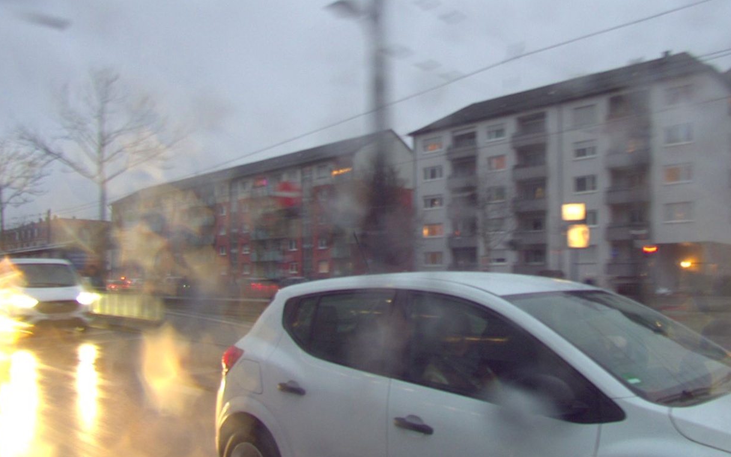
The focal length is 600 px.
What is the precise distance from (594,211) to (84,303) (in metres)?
37.7

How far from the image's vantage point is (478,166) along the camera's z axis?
52.8m

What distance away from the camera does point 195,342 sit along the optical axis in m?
14.2

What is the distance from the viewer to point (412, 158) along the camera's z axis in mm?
71123

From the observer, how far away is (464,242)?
5276 cm

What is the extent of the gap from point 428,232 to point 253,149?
4469 cm

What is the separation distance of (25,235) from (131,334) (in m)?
58.5

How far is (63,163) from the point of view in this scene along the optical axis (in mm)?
21411

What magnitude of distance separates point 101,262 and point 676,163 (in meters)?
36.3

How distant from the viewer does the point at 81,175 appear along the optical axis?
2161 centimetres

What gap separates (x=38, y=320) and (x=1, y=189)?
753 inches

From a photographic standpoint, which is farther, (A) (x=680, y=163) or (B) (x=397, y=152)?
(B) (x=397, y=152)

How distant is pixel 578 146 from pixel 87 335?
3906cm

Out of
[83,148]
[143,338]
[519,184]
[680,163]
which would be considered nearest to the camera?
[143,338]

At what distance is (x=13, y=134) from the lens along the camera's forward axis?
21.1m

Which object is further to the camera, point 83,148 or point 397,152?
point 397,152

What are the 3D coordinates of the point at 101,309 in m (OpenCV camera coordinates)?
(-8.53, 2.60, 20.18)

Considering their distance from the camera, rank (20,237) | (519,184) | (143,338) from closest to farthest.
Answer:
(143,338), (519,184), (20,237)

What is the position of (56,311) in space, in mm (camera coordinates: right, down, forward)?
(-7956, 2140, 16214)

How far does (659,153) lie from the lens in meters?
41.2

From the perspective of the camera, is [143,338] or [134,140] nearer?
[143,338]

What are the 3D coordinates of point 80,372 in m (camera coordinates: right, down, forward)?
(-7.48, 3.72, 16.35)

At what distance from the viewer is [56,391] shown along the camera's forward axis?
15.8m
